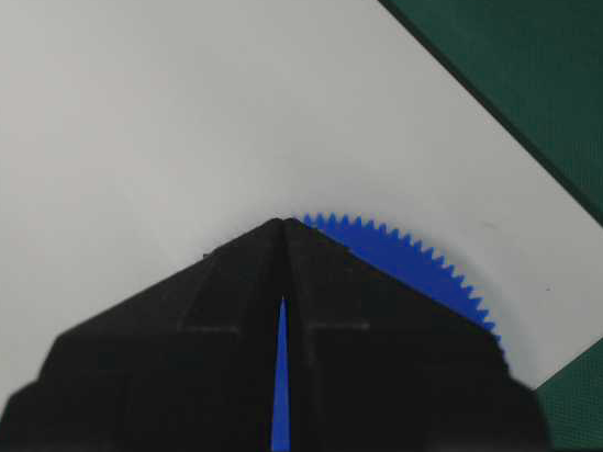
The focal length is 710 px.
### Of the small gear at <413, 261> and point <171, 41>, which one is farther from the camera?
point <171, 41>

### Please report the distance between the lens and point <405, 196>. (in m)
about 0.293 m

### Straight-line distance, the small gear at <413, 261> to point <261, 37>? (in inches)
about 5.1 in

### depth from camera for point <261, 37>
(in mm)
about 329 mm

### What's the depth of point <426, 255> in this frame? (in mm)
about 272 mm

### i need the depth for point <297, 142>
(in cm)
about 30.7 cm

